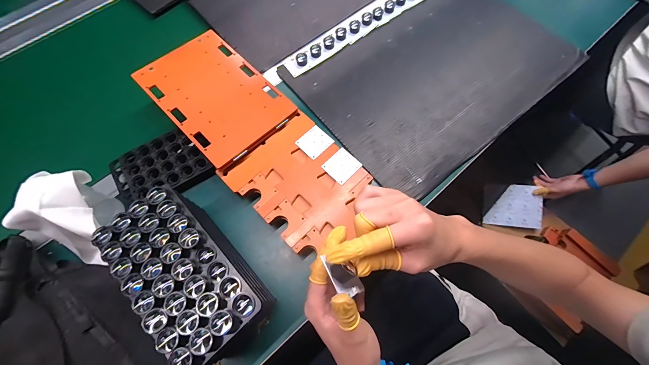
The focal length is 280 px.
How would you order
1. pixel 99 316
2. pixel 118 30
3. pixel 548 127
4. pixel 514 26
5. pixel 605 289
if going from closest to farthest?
pixel 605 289, pixel 99 316, pixel 514 26, pixel 118 30, pixel 548 127

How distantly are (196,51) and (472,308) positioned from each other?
66.8cm

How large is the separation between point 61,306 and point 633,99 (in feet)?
4.050

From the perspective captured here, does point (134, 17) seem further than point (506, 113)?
Yes

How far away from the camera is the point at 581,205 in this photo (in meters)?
1.047

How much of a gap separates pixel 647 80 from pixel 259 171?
3.096ft

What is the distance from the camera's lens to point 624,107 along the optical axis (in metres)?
0.720

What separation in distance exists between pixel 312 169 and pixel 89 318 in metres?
0.357

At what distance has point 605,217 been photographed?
1017 millimetres

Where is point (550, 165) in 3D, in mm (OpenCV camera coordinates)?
(1083, -83, 1332)

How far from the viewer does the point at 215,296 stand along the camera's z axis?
0.943ft

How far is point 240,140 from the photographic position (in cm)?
43.0

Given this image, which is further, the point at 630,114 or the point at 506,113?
the point at 630,114

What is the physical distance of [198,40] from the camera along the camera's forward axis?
49.2 cm

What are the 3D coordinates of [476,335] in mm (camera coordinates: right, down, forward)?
(262, 264, 479)

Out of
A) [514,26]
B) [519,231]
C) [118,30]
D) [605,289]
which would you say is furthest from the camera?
[519,231]

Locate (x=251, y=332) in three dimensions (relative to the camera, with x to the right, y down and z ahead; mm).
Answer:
(-99, 203, 376)

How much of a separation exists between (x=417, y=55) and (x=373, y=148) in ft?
0.746

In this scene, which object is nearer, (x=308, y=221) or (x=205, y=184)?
(x=308, y=221)

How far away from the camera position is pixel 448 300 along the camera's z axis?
0.511 meters

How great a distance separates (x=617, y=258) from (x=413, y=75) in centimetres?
118.8

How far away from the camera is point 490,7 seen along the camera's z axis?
56.4cm

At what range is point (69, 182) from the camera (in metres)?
0.346
